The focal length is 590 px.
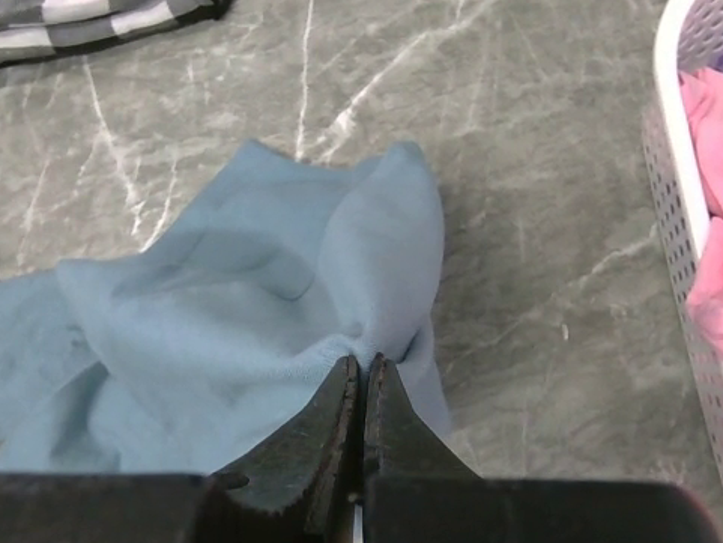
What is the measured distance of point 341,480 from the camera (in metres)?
0.075

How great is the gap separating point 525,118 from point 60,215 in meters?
0.298

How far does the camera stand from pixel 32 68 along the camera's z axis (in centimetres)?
40.3

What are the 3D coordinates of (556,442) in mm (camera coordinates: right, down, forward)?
(112, 98, 330)

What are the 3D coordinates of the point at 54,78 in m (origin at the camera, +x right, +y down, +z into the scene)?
(-0.200, -0.126, 0.400)

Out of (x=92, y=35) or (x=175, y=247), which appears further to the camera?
(x=92, y=35)

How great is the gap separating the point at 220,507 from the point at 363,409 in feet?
0.251

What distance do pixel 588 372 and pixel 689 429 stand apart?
0.065 metres

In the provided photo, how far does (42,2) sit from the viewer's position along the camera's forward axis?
368mm

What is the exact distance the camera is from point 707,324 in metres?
0.235

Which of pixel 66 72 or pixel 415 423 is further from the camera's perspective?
pixel 66 72

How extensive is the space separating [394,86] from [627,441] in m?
0.256

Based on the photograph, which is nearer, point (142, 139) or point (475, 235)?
point (475, 235)

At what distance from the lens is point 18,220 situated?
1.257 ft

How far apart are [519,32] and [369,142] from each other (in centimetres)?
12.0

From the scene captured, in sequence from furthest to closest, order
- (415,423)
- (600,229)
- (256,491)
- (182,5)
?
(182,5), (600,229), (415,423), (256,491)

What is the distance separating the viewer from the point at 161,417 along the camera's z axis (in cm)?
28.5

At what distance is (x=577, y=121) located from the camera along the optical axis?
366mm

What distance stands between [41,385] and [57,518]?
349 millimetres

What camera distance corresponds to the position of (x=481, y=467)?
33.1 cm

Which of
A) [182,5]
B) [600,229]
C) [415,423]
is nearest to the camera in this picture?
[415,423]

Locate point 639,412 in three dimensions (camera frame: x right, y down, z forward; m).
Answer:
(0.160, 0.081, 0.329)

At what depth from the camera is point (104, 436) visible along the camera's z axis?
31.4 cm
